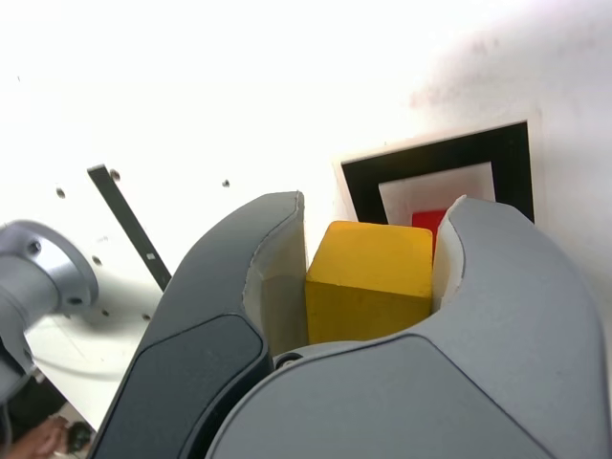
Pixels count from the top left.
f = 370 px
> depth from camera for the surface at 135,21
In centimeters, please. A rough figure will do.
Roughly 21 cm.
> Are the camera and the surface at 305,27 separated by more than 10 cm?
Yep.
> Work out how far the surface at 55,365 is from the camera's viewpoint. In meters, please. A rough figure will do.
Roughly 0.47 m.
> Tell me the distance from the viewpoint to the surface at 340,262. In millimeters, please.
Roughly 123 mm.
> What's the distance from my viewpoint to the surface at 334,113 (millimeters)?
Roughly 207 mm.
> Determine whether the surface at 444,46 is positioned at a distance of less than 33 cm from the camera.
Yep.
